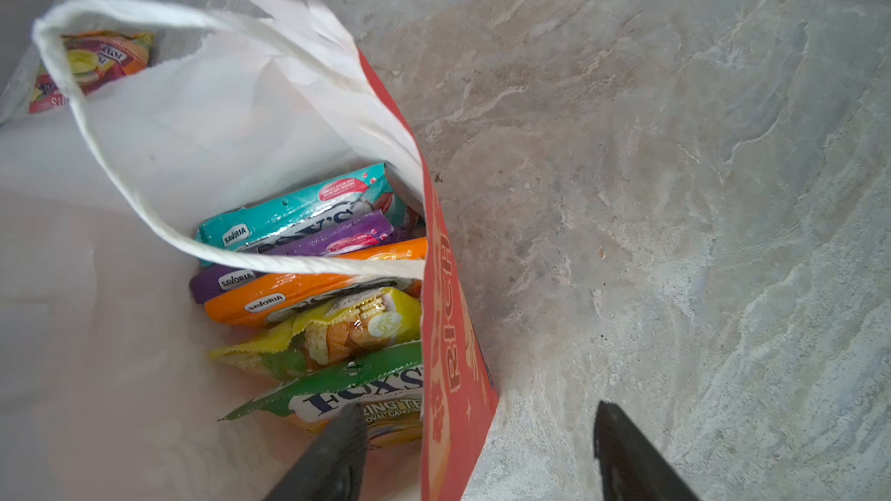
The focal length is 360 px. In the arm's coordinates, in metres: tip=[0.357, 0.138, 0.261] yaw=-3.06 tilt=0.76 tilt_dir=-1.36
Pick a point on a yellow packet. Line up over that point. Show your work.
Yellow packet: pixel (369, 320)
Where the gripper would land: (507, 359)
Offset right in the image ~ -0.079 m
Offset up in the image ~ 0.029 m
Image right, in the arm's axes = (cos(yaw), sin(yaw)) = (cos(-3.06), sin(-3.06)) = (-0.997, -0.082)
Image up, in the arm's axes = (-sin(yaw), cos(yaw)) = (0.082, -0.997)
Move = offset right * image right + offset up * image up = -0.079 * (-0.997, -0.082) + 0.029 * (0.082, -0.997) = (0.081, -0.022) m
Goal = tip + move = (0.357, 0.138) + (0.081, -0.022) = (0.438, 0.116) m
Distance to move = sqrt(0.081**2 + (-0.022)**2) = 0.084 m
Lined up before the move (within 0.02 m)? 0.084 >= 0.02, so no
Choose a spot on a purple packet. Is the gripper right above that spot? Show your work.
Purple packet: pixel (366, 231)
Where the gripper would land: (507, 359)
Offset right in the image ~ -0.084 m
Offset up in the image ~ 0.080 m
Image right, in the arm's axes = (cos(yaw), sin(yaw)) = (cos(-3.06), sin(-3.06)) = (-0.997, -0.082)
Image up, in the arm's axes = (-sin(yaw), cos(yaw)) = (0.082, -0.997)
Move = offset right * image right + offset up * image up = -0.084 * (-0.997, -0.082) + 0.080 * (0.082, -0.997) = (0.090, -0.073) m
Goal = tip + move = (0.357, 0.138) + (0.090, -0.073) = (0.447, 0.065) m
Distance to move = sqrt(0.090**2 + (-0.073)**2) = 0.116 m
Lined up (within 0.02 m)? 0.116 >= 0.02, so no
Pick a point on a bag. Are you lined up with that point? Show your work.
Bag: pixel (259, 116)
Where the gripper would land: (507, 359)
Offset right in the image ~ -0.113 m
Offset up in the image ~ 0.119 m
Image right, in the arm's axes = (cos(yaw), sin(yaw)) = (cos(-3.06), sin(-3.06)) = (-0.997, -0.082)
Image up, in the arm's axes = (-sin(yaw), cos(yaw)) = (0.082, -0.997)
Move = offset right * image right + offset up * image up = -0.113 * (-0.997, -0.082) + 0.119 * (0.082, -0.997) = (0.122, -0.109) m
Goal = tip + move = (0.357, 0.138) + (0.122, -0.109) = (0.479, 0.029) m
Distance to move = sqrt(0.122**2 + (-0.109)**2) = 0.164 m
Lined up (within 0.02 m)? 0.164 >= 0.02, so no
